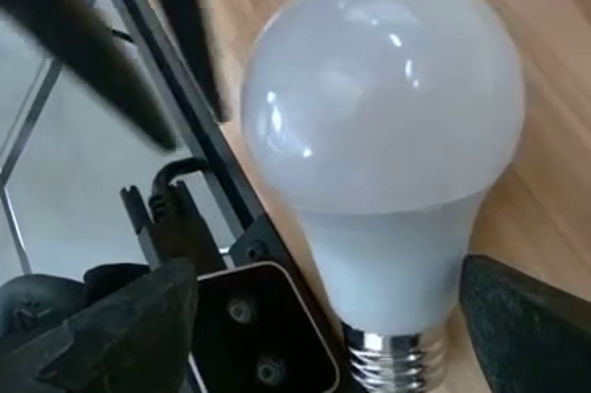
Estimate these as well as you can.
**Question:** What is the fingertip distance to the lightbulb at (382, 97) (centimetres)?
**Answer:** 4.0 centimetres.

